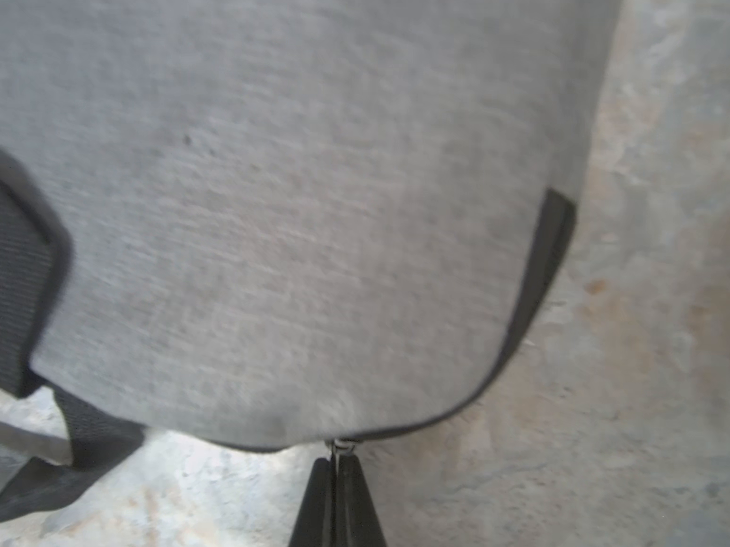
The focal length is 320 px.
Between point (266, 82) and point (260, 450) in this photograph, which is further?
point (260, 450)

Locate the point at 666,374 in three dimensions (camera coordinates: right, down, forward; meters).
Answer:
(0.086, 0.027, 0.099)

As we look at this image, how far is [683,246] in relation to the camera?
100mm

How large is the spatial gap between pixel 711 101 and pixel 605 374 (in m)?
0.08

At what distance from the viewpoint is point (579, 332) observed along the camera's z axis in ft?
0.33

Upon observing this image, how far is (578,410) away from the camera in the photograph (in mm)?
100

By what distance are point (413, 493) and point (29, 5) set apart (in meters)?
0.18

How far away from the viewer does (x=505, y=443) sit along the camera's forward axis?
0.330 ft

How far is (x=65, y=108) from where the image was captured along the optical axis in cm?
8.7

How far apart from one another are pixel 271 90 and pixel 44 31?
0.08 meters

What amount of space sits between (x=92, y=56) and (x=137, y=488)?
0.439 ft

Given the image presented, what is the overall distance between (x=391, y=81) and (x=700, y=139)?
9.2cm

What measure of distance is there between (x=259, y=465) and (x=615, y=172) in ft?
0.47

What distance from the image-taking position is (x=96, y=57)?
8.6cm

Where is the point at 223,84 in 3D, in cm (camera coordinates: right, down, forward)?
(-3.8, -4.6, 8.2)

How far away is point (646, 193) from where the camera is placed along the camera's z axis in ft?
0.33

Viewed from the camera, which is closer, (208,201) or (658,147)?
(208,201)

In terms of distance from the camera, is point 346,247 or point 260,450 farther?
point 260,450

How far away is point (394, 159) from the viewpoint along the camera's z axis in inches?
3.27

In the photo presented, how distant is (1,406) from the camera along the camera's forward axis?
11.2cm

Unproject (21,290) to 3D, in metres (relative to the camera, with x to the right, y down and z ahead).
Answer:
(-0.101, 0.004, 0.085)
